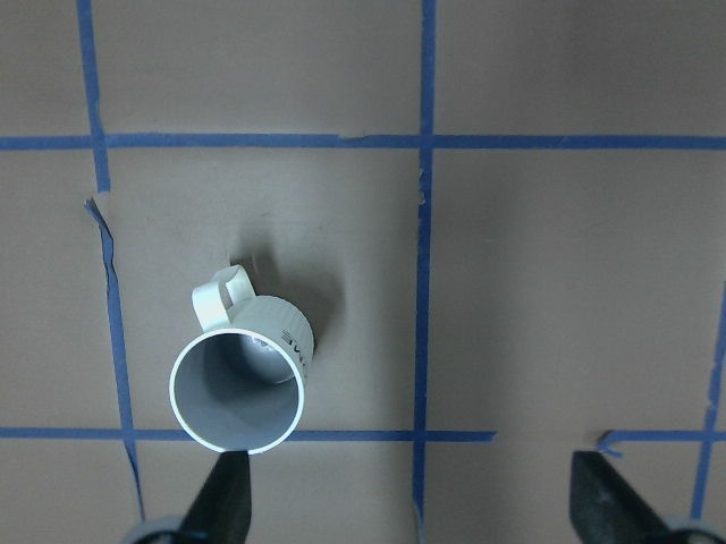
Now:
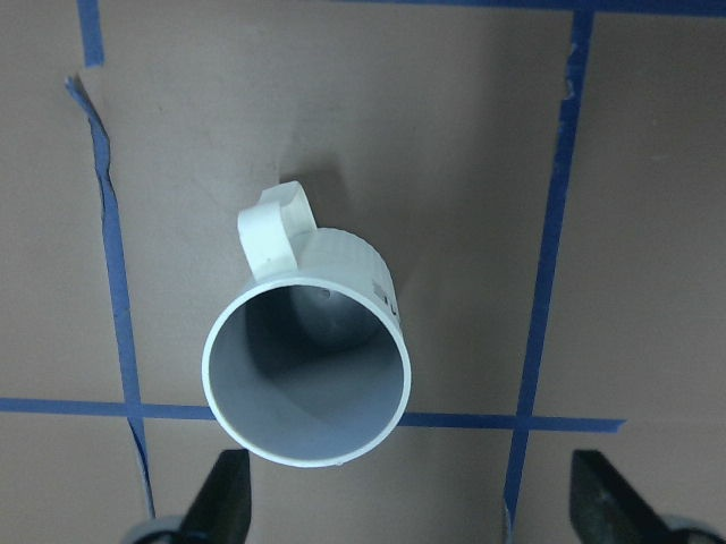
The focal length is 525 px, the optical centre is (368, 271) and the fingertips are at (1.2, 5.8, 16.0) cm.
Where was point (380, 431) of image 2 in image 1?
[285, 430]
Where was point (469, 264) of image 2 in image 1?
[367, 319]
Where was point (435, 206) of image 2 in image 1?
[339, 278]
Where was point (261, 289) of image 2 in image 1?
[205, 336]
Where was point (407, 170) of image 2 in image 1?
[318, 254]
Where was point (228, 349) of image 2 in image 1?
[189, 378]
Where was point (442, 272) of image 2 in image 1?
[349, 325]
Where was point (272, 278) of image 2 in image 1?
[213, 329]
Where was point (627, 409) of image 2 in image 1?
[496, 423]
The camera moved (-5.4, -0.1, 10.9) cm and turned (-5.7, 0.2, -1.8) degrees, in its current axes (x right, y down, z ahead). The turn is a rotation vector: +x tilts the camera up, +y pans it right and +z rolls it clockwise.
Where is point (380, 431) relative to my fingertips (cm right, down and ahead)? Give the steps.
Match in image 1: (285, 430)
Lens distortion: small
With the camera's turn undone = (285, 430) rotated by (5.7, -0.2, 1.8) degrees = (281, 372)
Parallax in x = 281 − 380 = -99 px
Pixels from centre = 281 − 368 = -87 px
Depth = (focal length × move right − pixels from centre × move ahead) / parallax = (525 × (-5.4) − (-87) × 10.9) / (-99) = (-2835 − (-948.3)) / (-99) = -1886.7 / (-99) = 19.1 cm
Right of the camera = (x − centre x) × depth / focal length = (380 − 368) × 19.1 / 525 = 0.4 cm
Down from the camera = (y − centre y) × depth / focal length = (431 − 271) × 19.1 / 525 = 5.8 cm
Offset = (right, down, depth) − fingertips = (0.4, 5.8, 19.1) − (1.2, 5.8, 16.0) = (-0.8, 0.0, 3.1) cm
Between the fingers? no
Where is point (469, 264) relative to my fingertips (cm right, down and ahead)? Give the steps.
Match in image 1: (367, 319)
Lens distortion: small
With the camera's turn undone = (367, 319) rotated by (5.7, -0.2, 1.8) degrees = (364, 267)
Parallax in x = 364 − 469 = -105 px
Pixels from centre = 364 − 368 = -4 px
Depth = (focal length × move right − pixels from centre × move ahead) / parallax = (525 × (-5.4) − (-4) × 10.9) / (-105) = (-2835 − (-43.6)) / (-105) = -2791.4 / (-105) = 26.6 cm
Right of the camera = (x − centre x) × depth / focal length = (469 − 368) × 26.6 / 525 = 5.1 cm
Down from the camera = (y − centre y) × depth / focal length = (264 − 271) × 26.6 / 525 = -0.4 cm
Offset = (right, down, depth) − fingertips = (5.1, -0.4, 26.6) − (1.2, 5.8, 16.0) = (3.9, -6.2, 10.6) cm
Between the fingers? no
